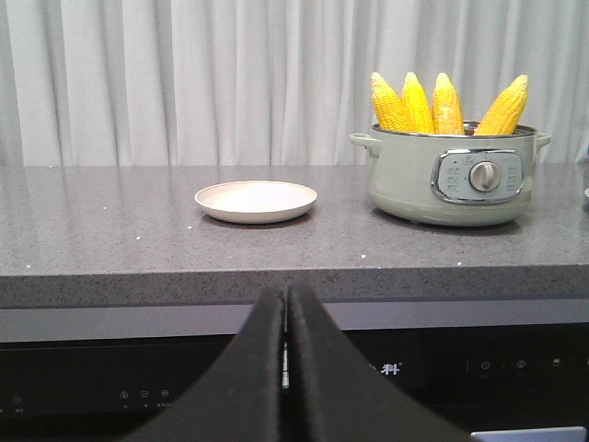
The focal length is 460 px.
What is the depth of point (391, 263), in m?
0.534
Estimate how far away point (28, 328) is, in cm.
52.4
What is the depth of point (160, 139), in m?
1.103
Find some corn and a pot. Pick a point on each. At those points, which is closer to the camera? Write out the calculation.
Corn: at (447, 104), depth ≈ 76.2 cm
Pot: at (453, 174), depth ≈ 59.9 cm
Comparison: 59.9 < 76.2
Answer: pot
